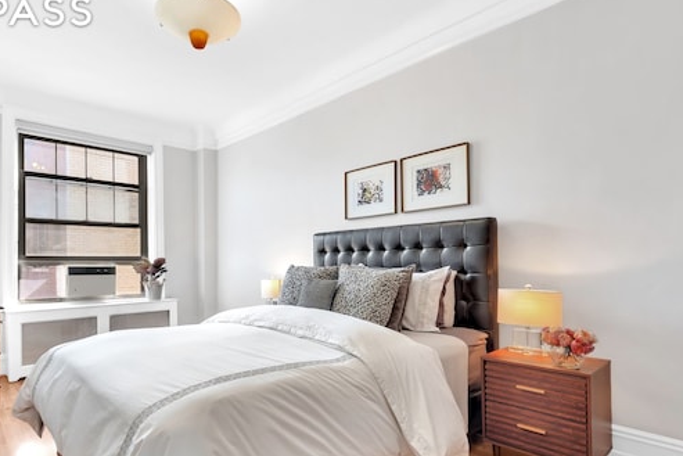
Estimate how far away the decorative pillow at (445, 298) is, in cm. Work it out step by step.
Endpoints: (451, 269), (444, 328)
Physical size ≈ 37.5 cm
Size in pixels = √((451 - 444)² + (328 - 269)²) = 59 px
Focal length ≈ 410 px
Depth = focal length · physical size / size in pixels = 410 · 37.5 / 59 = 260.6 cm
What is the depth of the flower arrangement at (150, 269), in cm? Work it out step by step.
Endpoints: (134, 269), (166, 269)
Physical size ≈ 37.5 cm
Size in pixels = 166 - 134 = 32 px
Depth = focal length · physical size / size in pixels = 410 · 37.5 / 32 = 480.5 cm
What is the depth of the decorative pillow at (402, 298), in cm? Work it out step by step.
Endpoints: (405, 266), (390, 329)
Physical size ≈ 38.3 cm
Size in pixels = √((405 - 390)² + (329 - 266)²) = 65 px
Depth = focal length · physical size / size in pixels = 410 · 38.3 / 65 = 241.6 cm
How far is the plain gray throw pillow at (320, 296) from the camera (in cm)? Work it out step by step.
Endpoints: (300, 294), (335, 294)
Physical size ≈ 23.6 cm
Size in pixels = 335 - 300 = 35 px
Depth = focal length · physical size / size in pixels = 410 · 23.6 / 35 = 276.5 cm
